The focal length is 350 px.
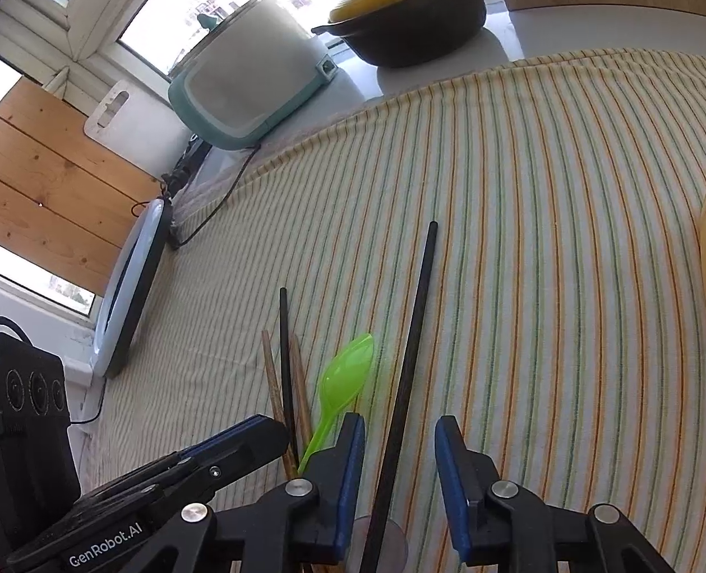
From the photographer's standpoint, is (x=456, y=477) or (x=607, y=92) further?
(x=607, y=92)

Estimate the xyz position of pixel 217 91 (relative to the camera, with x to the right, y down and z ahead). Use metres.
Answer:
(-0.155, -0.220, 0.320)

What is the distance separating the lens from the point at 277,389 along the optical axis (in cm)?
19.8

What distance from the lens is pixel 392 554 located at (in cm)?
11.9

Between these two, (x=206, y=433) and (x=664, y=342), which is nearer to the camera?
(x=664, y=342)

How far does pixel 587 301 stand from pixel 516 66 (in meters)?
0.195

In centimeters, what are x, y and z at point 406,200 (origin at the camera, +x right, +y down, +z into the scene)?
(3.1, -5.2, 20.3)

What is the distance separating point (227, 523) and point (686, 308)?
0.582 feet

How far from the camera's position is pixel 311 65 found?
35.1cm

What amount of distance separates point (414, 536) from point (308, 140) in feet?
1.013

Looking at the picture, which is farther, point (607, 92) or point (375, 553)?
point (607, 92)

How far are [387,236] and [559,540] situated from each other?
0.567 feet

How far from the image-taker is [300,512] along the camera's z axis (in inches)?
2.63

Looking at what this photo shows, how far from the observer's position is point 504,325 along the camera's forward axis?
0.139 m

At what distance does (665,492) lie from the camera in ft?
0.228

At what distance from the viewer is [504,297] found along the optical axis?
144 mm

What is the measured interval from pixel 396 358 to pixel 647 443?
0.121 metres

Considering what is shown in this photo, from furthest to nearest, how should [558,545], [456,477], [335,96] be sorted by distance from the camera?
[335,96] > [456,477] > [558,545]

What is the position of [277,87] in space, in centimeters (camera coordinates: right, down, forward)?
(-9.2, -23.3, 34.6)

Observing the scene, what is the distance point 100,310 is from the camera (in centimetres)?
46.2

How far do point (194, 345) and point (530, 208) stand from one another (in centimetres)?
27.1

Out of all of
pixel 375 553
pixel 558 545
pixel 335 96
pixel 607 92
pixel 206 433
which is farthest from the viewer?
pixel 335 96

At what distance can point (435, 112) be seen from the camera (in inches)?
8.97
